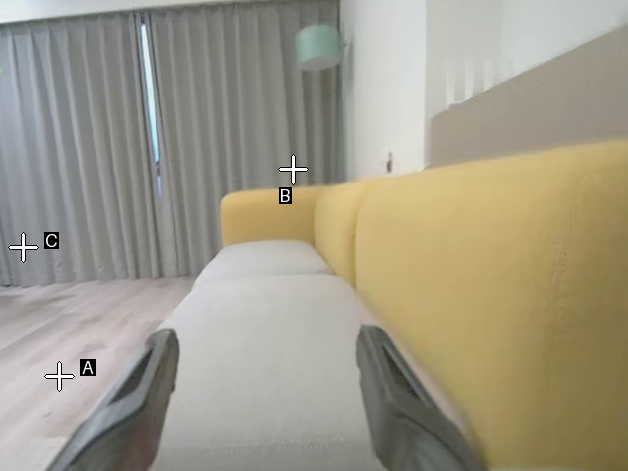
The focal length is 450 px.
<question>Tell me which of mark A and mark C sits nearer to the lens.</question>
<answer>Mark A</answer>
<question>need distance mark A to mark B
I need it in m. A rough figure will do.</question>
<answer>2.5 meters</answer>
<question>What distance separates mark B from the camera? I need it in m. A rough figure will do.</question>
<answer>3.7 meters</answer>
